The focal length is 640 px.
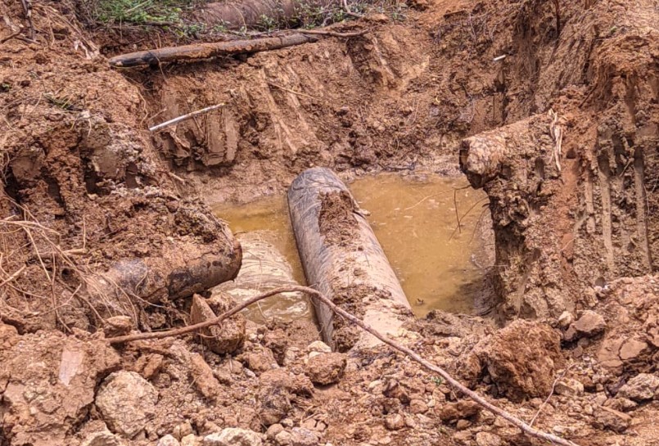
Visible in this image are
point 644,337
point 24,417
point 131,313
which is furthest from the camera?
point 131,313

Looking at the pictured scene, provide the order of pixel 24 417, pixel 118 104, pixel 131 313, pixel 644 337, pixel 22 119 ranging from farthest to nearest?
pixel 118 104 → pixel 22 119 → pixel 131 313 → pixel 644 337 → pixel 24 417

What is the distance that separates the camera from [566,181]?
5.47 m

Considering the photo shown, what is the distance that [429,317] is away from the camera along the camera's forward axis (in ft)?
17.6

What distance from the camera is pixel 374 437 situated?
3113 mm

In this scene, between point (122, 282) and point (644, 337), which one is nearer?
point (644, 337)

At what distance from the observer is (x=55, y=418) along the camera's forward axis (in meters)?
2.83

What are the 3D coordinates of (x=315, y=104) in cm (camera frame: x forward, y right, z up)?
(988, -22, 184)

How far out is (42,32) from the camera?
6996 mm

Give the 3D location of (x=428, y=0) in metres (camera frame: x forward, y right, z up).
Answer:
(11.55, 1.80, 4.05)

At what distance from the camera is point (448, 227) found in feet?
26.1

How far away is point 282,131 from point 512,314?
5.17 m

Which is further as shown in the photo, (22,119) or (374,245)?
(374,245)

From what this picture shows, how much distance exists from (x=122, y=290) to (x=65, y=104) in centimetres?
208

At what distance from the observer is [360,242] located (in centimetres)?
655

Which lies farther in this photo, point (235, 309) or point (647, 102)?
point (647, 102)

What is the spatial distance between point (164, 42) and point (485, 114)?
191 inches

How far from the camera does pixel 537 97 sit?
7.65 m

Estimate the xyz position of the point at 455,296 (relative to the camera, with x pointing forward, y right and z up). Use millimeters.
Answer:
(6582, 1305, -762)

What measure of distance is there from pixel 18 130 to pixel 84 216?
873mm

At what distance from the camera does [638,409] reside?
3.04 meters

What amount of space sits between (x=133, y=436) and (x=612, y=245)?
3.87 meters

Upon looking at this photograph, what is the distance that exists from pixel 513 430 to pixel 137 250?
9.47ft
